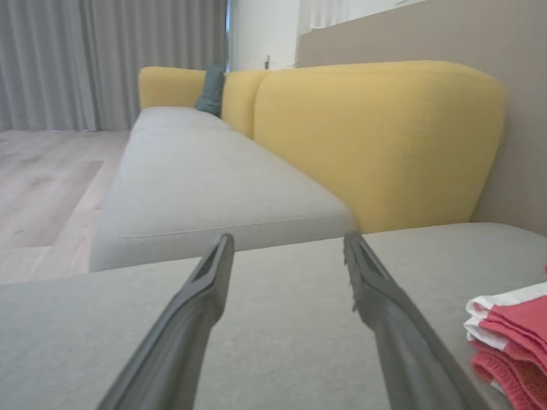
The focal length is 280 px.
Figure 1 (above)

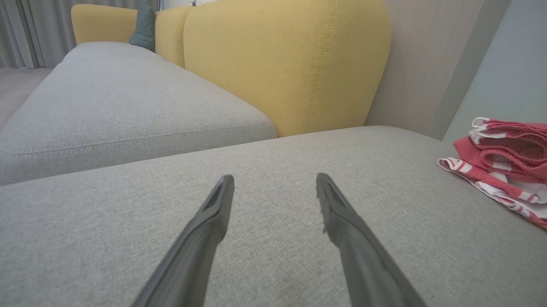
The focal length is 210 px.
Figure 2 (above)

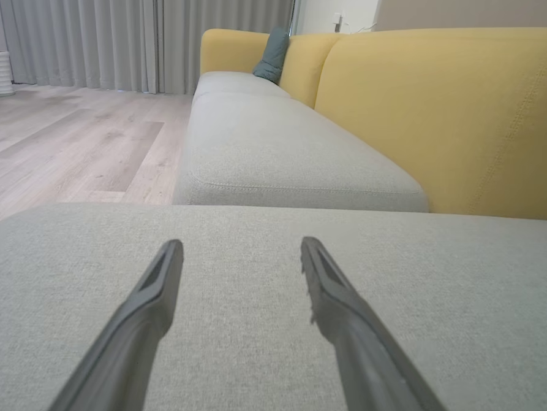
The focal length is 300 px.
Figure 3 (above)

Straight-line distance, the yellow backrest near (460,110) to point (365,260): 21.4 inches.
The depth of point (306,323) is 9.7 inches.
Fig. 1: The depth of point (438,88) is 21.6 inches.
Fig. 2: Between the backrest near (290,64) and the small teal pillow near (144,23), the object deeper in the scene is the small teal pillow.
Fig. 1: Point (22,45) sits 108.1 inches from the camera.
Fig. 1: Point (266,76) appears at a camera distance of 57.7 inches.
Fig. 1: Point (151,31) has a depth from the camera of 122.1 inches.
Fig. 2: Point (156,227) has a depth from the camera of 6.0 inches.
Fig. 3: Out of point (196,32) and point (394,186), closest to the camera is point (394,186).
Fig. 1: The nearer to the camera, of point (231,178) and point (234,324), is point (234,324).
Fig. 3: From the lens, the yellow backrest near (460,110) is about 27.4 inches away.
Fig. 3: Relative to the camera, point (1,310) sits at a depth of 8.4 inches.
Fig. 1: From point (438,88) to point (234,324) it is 23.1 inches.
